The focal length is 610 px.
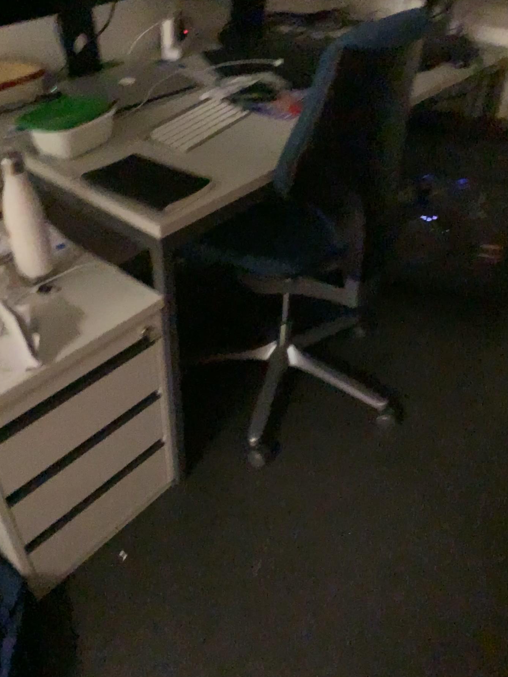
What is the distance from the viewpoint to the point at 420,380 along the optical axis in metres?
1.88

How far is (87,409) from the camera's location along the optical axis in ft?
3.86

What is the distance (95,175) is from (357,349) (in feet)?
3.51

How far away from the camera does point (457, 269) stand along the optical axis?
220 centimetres

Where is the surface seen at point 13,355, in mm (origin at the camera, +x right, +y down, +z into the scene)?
(-406, 28, 1025)

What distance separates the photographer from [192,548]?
1.44 metres

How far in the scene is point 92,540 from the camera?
1.40 m

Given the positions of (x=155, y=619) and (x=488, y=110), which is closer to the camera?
(x=155, y=619)

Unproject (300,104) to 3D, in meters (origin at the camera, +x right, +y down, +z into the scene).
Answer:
(0.11, -0.55, 1.43)

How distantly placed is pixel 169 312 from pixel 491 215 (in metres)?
1.39

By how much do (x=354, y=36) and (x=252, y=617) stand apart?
3.86ft

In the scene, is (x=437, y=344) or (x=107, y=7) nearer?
(x=107, y=7)

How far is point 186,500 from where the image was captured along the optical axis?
5.06ft

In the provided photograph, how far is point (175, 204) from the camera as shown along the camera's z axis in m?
1.11

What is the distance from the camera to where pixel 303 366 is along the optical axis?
1.87 meters

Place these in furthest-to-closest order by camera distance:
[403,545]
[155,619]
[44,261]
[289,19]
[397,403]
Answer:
1. [289,19]
2. [397,403]
3. [403,545]
4. [155,619]
5. [44,261]

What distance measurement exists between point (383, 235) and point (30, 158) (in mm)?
819

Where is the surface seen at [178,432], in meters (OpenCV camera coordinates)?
(-0.18, 0.23, 1.47)

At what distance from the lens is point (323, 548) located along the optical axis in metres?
1.45

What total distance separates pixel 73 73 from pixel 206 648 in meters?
1.40

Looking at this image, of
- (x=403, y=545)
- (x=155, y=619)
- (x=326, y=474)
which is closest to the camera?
(x=155, y=619)

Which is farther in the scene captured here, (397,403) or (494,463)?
(397,403)

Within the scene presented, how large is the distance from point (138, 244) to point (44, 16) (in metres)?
0.80
